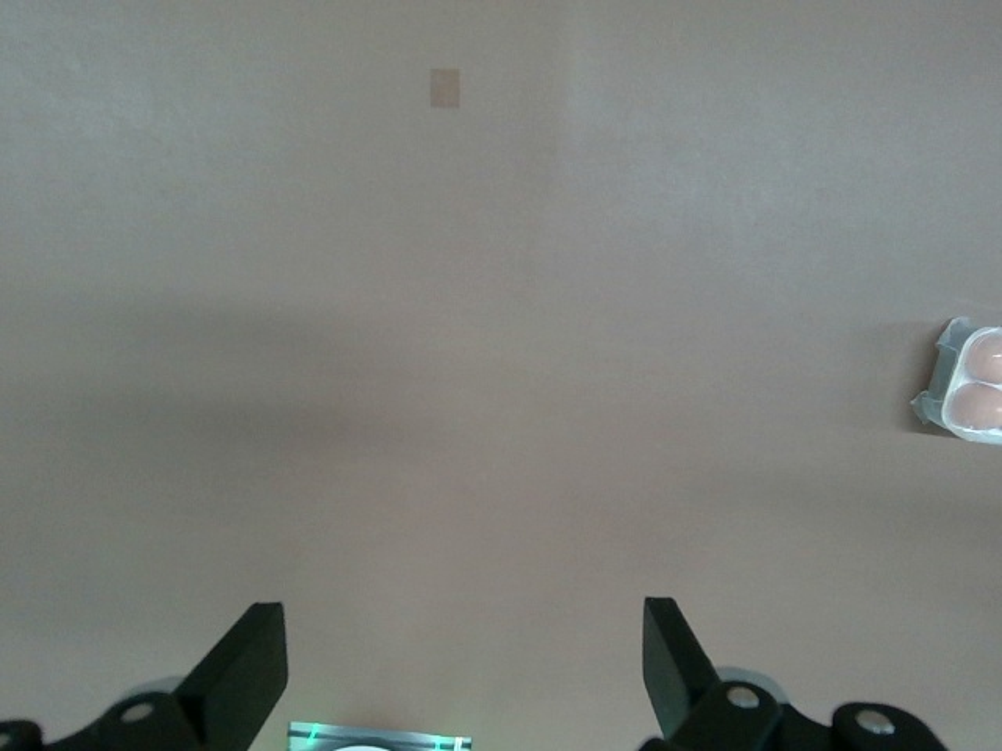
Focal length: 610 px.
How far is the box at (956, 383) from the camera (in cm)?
56.3
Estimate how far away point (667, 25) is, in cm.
48.6
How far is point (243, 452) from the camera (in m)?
0.56
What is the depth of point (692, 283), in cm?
53.7
